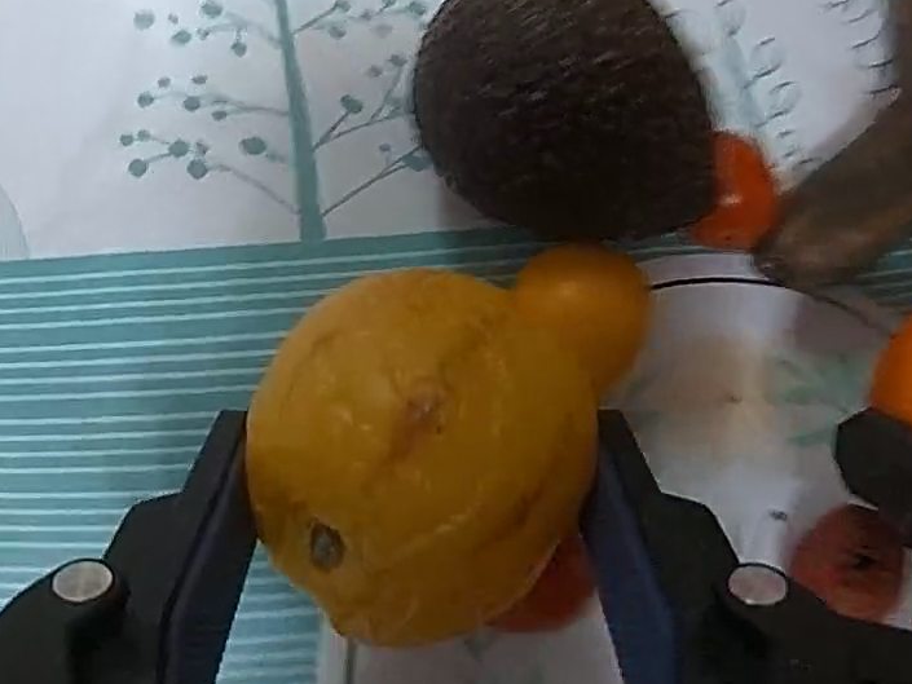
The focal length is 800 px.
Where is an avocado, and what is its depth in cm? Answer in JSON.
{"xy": [559, 100], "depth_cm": 14.3}
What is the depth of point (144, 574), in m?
0.082
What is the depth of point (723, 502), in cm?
17.1
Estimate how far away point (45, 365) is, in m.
0.164
